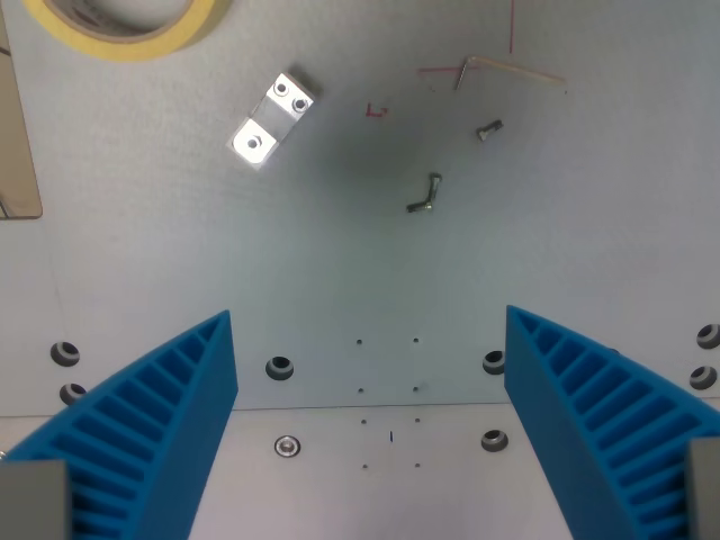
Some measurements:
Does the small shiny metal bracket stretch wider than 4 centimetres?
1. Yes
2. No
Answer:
2
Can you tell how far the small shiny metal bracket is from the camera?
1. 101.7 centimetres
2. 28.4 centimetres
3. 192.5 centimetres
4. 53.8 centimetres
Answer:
2
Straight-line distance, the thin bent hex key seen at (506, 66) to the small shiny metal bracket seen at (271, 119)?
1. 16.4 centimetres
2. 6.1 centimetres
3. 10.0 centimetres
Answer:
3
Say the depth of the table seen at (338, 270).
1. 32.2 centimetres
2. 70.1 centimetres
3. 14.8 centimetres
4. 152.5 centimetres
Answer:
1
